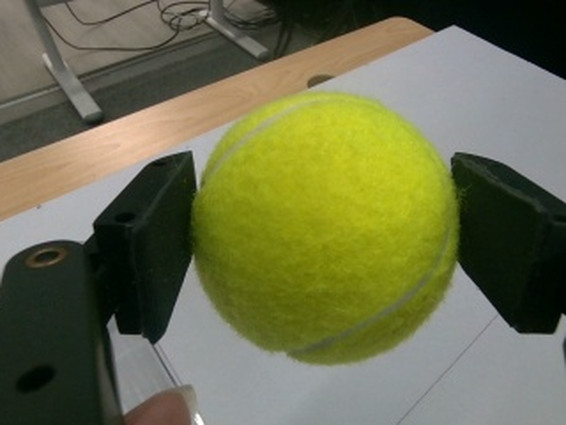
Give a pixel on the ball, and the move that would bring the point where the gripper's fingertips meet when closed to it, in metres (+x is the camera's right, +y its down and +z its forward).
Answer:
(324,224), offset (-0.002, 0.007, -0.041)

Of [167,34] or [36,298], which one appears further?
[167,34]

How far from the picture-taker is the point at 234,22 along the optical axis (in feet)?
6.799

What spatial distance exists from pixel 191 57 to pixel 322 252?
6.594ft

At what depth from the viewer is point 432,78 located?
0.479 meters

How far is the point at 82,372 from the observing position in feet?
0.163

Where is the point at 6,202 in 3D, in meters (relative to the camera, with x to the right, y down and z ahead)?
(-0.256, -0.009, 0.363)

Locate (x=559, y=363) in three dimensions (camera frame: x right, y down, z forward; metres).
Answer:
(0.188, 0.103, 0.252)

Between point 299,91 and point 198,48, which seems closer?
point 299,91

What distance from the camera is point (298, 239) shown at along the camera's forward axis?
0.068 metres

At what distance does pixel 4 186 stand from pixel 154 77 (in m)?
1.526

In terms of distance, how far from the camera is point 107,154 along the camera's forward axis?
1.338ft

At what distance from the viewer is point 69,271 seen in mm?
68

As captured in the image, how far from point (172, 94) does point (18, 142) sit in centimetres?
59.9

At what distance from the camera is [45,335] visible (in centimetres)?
5.5

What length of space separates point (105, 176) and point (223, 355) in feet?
0.771

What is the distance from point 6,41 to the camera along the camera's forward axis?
1876 millimetres

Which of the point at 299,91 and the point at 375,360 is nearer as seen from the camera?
the point at 375,360
